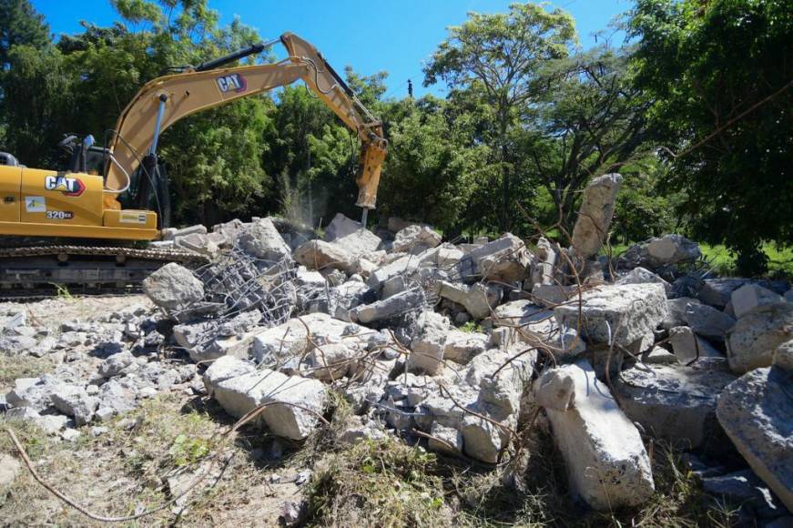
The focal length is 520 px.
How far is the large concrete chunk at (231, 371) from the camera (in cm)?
387.4
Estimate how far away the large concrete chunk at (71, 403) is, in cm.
361.1
